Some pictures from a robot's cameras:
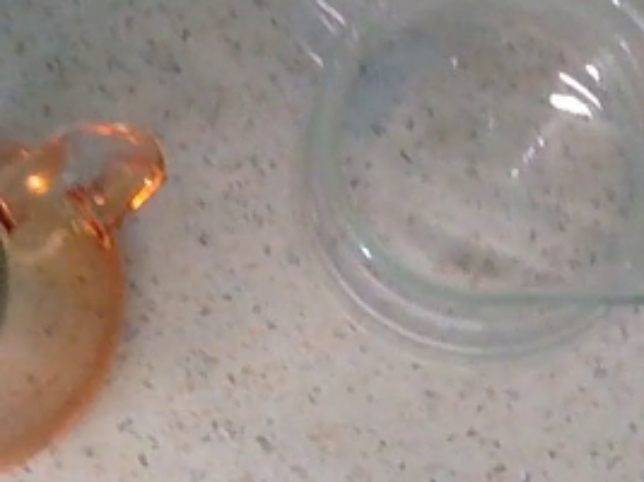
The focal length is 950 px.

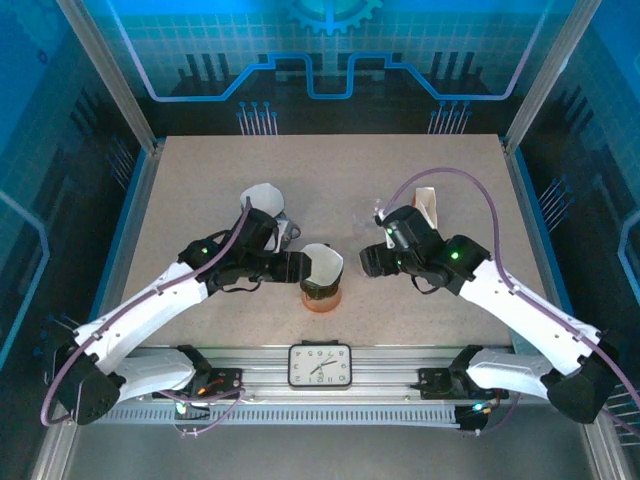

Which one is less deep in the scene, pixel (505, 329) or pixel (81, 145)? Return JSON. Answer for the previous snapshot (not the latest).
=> {"estimate": "pixel (81, 145)"}
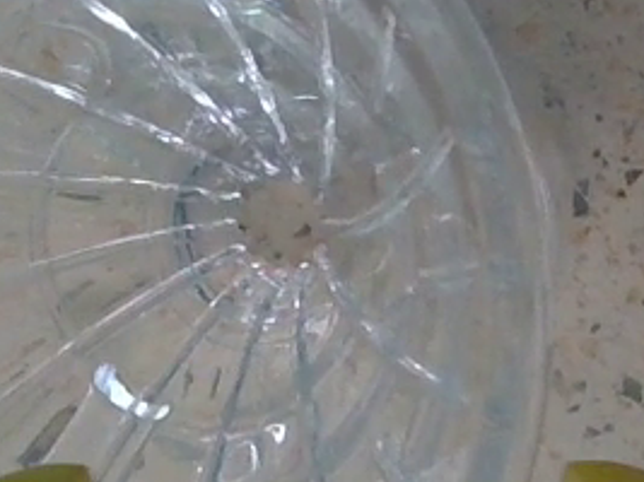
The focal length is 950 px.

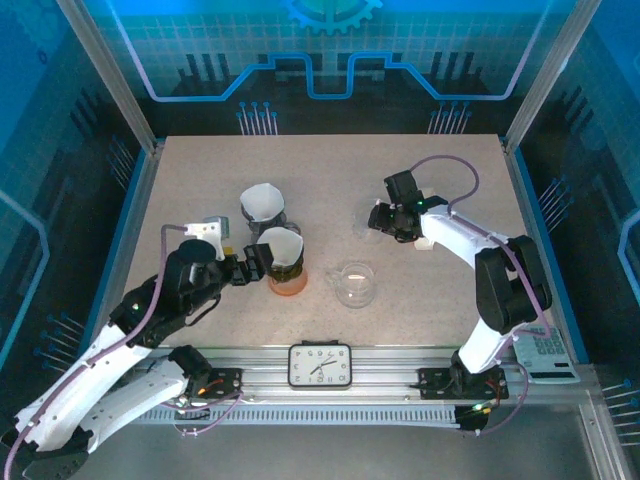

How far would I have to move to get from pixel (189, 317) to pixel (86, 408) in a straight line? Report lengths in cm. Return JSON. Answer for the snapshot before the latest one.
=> {"estimate_cm": 3.0}
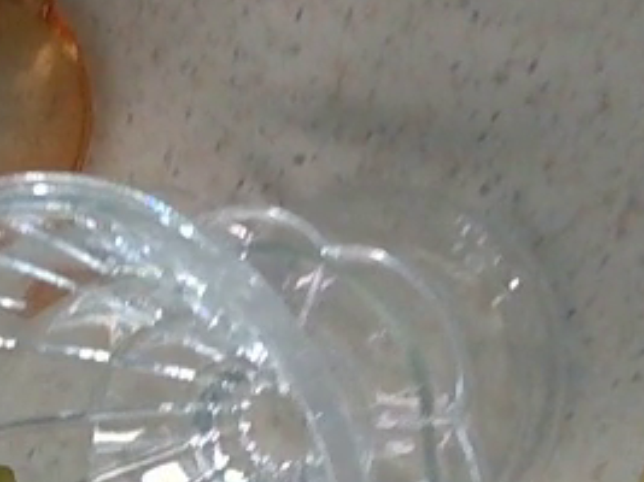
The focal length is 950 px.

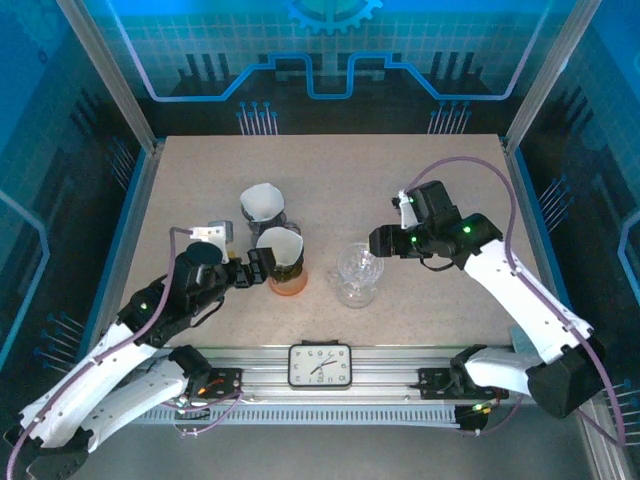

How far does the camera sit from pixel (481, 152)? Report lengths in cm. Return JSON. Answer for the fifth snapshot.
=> {"estimate_cm": 28.8}
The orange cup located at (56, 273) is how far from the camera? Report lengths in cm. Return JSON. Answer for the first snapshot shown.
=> {"estimate_cm": 30.1}
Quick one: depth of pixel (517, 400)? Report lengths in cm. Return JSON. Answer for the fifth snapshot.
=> {"estimate_cm": 28.6}
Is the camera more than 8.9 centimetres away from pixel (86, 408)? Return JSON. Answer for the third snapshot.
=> {"estimate": true}
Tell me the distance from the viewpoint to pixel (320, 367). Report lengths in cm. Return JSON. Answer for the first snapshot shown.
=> {"estimate_cm": 29.0}
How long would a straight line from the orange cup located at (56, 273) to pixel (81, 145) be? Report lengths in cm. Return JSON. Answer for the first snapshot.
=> {"estimate_cm": 7.9}
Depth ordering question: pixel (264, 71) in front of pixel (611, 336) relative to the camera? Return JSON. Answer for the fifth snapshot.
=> {"estimate": false}
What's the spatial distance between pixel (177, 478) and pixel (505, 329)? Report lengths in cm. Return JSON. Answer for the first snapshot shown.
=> {"estimate_cm": 10.8}
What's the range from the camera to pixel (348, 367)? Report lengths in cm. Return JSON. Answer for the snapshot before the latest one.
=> {"estimate_cm": 30.8}
